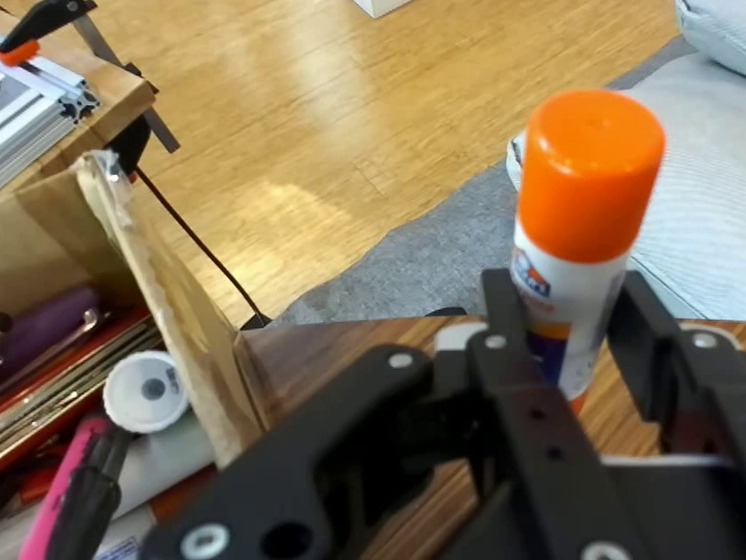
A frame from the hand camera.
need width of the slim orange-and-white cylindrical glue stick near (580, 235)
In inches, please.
1.0 inches

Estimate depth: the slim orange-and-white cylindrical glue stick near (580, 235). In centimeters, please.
13.2 centimeters

